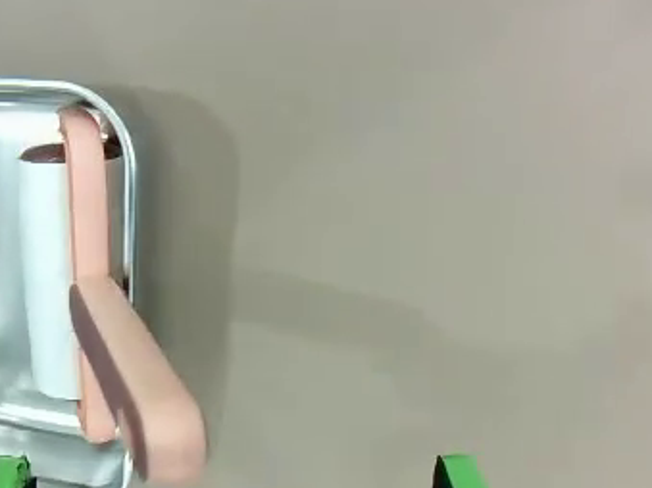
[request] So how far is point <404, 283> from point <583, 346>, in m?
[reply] 0.088 meters
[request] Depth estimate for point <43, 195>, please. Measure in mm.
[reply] 247 millimeters
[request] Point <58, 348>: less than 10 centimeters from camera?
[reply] No
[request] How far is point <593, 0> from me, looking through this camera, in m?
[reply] 0.262 meters
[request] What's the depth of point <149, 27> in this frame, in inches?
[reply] 10.8 inches
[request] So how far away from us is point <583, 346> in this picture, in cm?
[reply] 29.9 centimeters
